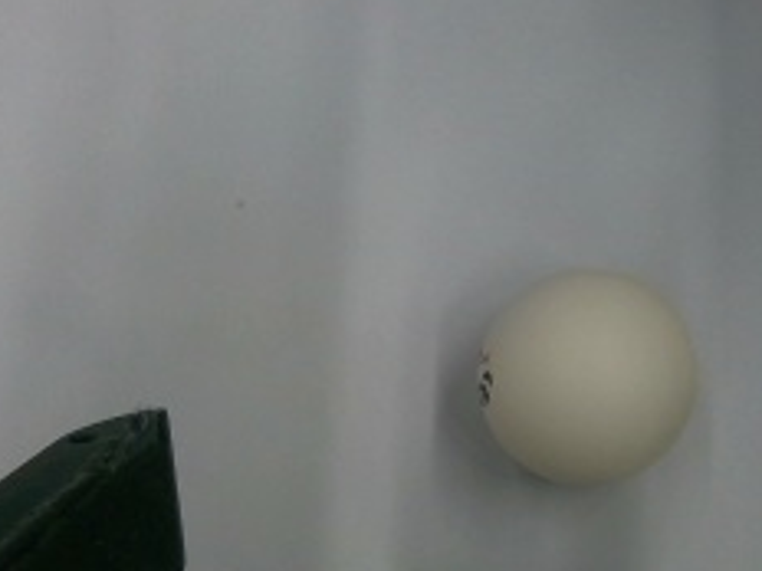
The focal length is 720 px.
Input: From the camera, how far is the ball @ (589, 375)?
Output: approximately 0.119 m
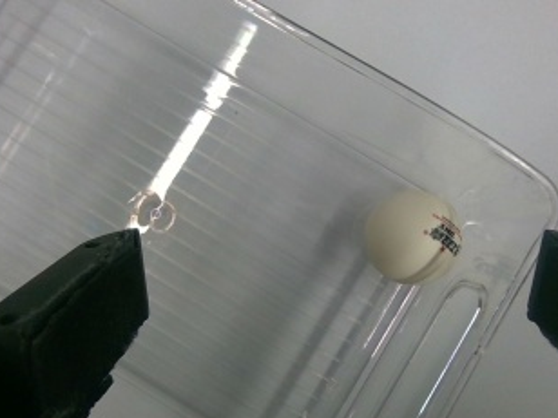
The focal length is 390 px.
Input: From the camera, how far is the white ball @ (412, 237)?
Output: approximately 0.154 m
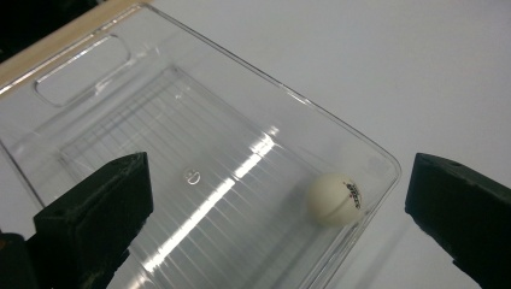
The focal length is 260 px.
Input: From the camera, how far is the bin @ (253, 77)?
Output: approximately 0.292 m
